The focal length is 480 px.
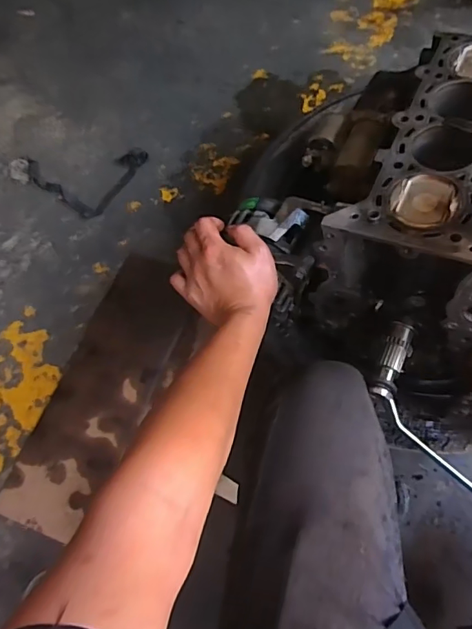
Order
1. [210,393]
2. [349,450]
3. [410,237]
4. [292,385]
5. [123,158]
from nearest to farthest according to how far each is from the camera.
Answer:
[210,393]
[410,237]
[349,450]
[292,385]
[123,158]

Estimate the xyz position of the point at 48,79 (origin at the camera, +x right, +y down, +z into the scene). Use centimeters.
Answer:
(-39.9, -51.0, 112.3)

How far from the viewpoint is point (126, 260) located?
2.995 feet

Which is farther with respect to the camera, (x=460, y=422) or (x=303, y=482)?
(x=460, y=422)

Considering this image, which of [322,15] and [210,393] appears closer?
[210,393]

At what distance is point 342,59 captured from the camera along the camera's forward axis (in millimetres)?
1035

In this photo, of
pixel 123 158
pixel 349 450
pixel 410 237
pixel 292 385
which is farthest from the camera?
pixel 123 158

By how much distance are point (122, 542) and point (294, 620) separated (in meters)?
0.228

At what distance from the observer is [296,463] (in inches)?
19.69

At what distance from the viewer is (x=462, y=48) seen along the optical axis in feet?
1.889

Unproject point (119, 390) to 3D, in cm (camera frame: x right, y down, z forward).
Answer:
(-19.1, 13.0, 83.4)

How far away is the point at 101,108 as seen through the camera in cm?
106.8

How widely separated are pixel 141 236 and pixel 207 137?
26.2 centimetres

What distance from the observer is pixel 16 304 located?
0.977 metres

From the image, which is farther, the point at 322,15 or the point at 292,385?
the point at 322,15

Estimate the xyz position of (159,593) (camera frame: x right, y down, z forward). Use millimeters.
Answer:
(-42, 160, 277)

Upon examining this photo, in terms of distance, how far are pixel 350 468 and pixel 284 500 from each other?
78 mm

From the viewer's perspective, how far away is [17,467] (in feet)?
2.784

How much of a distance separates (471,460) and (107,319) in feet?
2.195

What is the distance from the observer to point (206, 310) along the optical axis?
54.2 cm

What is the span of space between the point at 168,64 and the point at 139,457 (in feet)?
3.079

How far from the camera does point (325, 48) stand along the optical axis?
1.046 m

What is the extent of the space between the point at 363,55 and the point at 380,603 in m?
1.042
